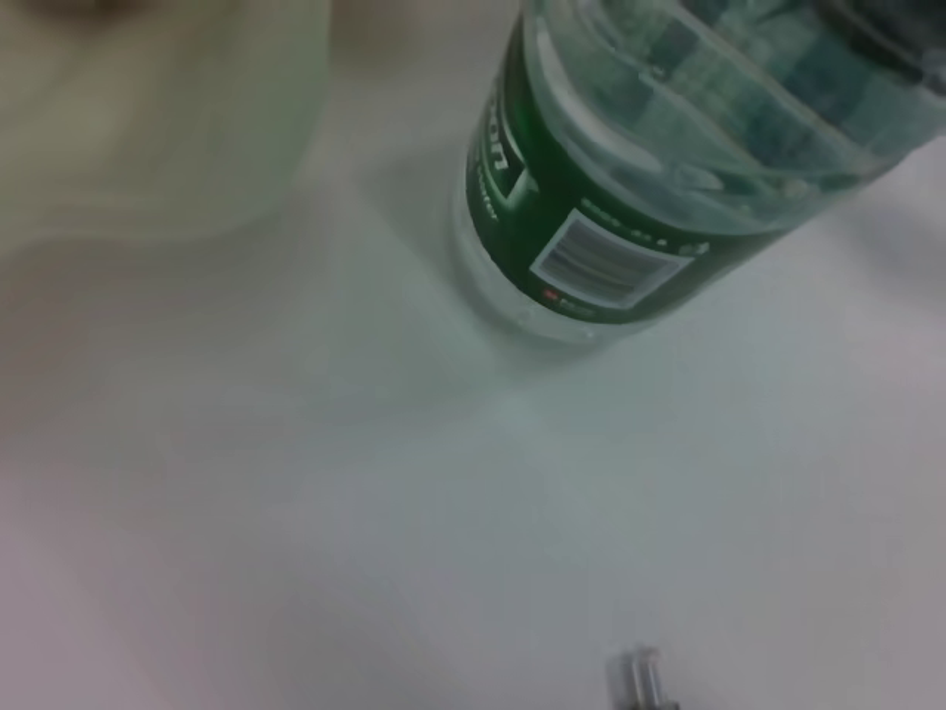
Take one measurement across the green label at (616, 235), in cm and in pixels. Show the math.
Physical size ≈ 5.2 cm
Opposite edges: (479, 125), (691, 296)
Apparent size = √((691 - 479)² + (296 - 125)²) = 272 px
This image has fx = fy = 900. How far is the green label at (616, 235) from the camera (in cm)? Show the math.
Depth = focal length · physical size / apparent size = 900 · 5.2 / 272 = 17.2 cm
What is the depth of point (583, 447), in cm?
21.0
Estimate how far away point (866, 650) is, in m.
0.21
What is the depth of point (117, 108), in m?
0.21
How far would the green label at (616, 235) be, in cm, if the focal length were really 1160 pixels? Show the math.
Depth = focal length · physical size / apparent size = 1160 · 5.2 / 272 = 22.2 cm
